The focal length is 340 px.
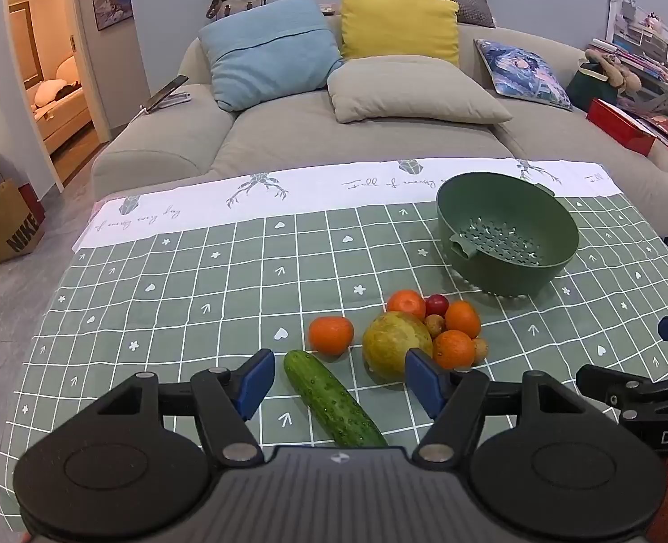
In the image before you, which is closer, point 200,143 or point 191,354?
point 191,354

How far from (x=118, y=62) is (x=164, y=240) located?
2460 millimetres

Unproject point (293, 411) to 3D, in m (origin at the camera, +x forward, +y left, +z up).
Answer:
(0.297, 0.039, -0.133)

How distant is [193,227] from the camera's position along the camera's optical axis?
0.513 m

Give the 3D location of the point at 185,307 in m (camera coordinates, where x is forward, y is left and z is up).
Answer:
(0.392, 0.188, -0.045)

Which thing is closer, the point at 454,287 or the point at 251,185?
the point at 454,287

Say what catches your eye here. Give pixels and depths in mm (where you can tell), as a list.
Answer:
- paper bag [10, 228]
- grey sofa [360, 123]: 738 mm
- cucumber [333, 400]: 268 mm
- big yellow-green pear [396, 344]: 280 mm
- green colander bowl [508, 233]: 454 mm
- small red fruit [437, 304]: 351 mm

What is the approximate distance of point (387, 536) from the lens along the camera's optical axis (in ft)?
0.128

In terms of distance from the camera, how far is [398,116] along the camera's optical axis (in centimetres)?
74.4

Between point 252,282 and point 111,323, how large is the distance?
8.20 inches

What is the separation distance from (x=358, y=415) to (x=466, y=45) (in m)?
1.348

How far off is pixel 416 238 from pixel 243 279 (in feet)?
0.791

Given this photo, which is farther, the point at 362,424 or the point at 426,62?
the point at 426,62

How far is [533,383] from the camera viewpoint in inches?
3.18

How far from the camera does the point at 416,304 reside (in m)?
0.339

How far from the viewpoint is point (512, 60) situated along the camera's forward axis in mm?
899

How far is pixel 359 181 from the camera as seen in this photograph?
0.574m

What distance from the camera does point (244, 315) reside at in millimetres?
378
